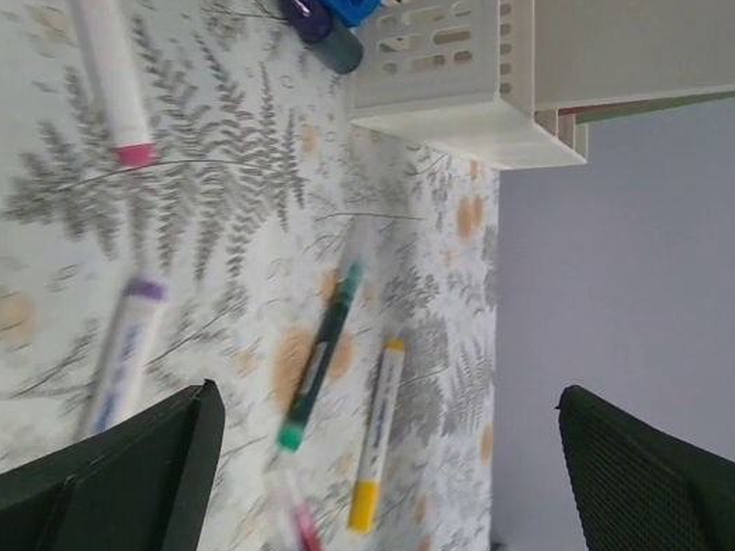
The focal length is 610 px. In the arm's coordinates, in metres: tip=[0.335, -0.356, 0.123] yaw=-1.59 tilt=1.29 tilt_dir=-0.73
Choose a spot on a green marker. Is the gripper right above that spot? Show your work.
Green marker: at (360, 238)
Going straight down, the gripper lands at: (69, 364)
Error right in the picture: about 0.199 m
Error up in the picture: about 0.053 m
Picture right, in the arm's axes = (cos(yaw), sin(yaw)) = (cos(-1.59), sin(-1.59)) = (-0.019, -1.000)
Picture up, in the arm's axes = (-sin(yaw), cos(yaw)) = (1.000, -0.019)
Move = error right * picture right + error up * picture up = 0.199 * (-0.019, -1.000) + 0.053 * (1.000, -0.019) = (0.049, -0.200) m
Target = tip + move = (0.335, -0.356) + (0.049, -0.200) = (0.384, -0.556) m
Distance to move = sqrt(0.049^2 + (-0.200)^2) = 0.206 m
Lined up (within 0.02 m)? 0.206 >= 0.02, so no
